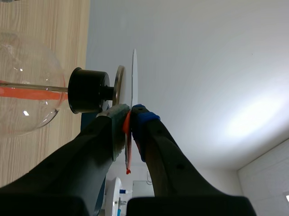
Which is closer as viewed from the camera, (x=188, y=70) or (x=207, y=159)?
(x=188, y=70)

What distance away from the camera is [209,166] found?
2572 mm

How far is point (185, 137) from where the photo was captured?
6.291ft

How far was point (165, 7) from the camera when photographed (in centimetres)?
87.3

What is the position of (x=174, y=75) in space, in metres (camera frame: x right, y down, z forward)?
(0.192, -0.219, 1.225)

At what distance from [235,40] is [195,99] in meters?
0.541

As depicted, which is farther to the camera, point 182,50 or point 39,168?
point 182,50

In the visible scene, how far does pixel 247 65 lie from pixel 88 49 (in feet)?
3.337

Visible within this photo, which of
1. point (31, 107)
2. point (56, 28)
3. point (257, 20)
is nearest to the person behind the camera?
point (31, 107)

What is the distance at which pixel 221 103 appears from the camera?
1.459 metres

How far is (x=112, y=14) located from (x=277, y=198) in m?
2.417

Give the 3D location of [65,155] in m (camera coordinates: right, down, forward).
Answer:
(-0.032, 0.019, 0.069)

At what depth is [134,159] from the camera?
8.180 feet

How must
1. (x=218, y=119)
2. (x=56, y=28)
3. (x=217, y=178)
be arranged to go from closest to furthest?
(x=56, y=28) → (x=218, y=119) → (x=217, y=178)

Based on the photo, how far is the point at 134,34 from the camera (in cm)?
99.0

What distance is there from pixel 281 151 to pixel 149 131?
7.824 feet

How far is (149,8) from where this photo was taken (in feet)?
2.874

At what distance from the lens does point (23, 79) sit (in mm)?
122

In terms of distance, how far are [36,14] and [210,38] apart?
0.939 metres

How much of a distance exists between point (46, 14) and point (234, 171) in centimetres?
301.8

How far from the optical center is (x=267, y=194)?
206.7cm

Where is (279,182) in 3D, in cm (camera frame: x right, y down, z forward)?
(145.1, 83.2, 191.0)
